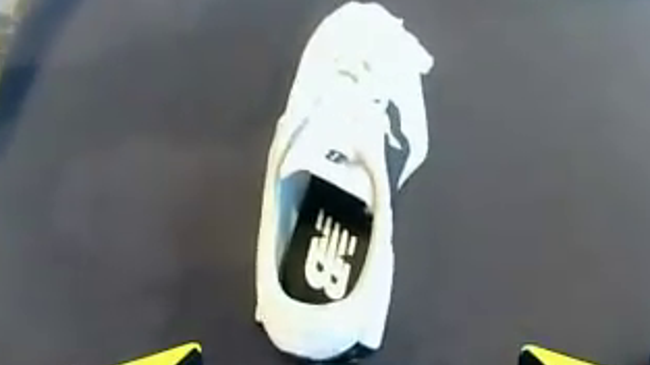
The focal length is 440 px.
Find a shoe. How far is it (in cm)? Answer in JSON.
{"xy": [349, 135], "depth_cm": 24.3}
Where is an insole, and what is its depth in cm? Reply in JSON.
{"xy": [331, 235], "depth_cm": 29.7}
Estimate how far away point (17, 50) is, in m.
0.428
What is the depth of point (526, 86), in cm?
38.2
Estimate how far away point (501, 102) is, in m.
0.376
